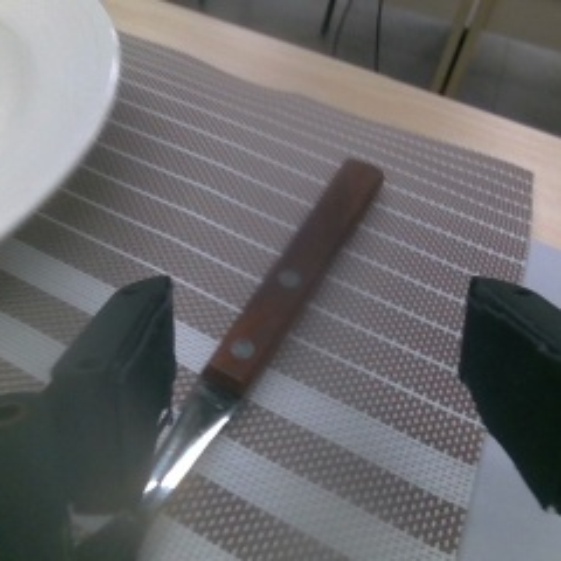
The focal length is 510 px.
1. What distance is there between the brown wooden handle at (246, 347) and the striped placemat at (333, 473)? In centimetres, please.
3.8 centimetres
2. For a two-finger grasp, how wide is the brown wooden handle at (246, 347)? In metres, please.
0.014 metres
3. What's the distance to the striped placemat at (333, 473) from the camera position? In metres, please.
0.123 metres
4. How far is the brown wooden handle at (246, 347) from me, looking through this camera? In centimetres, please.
13.4 centimetres
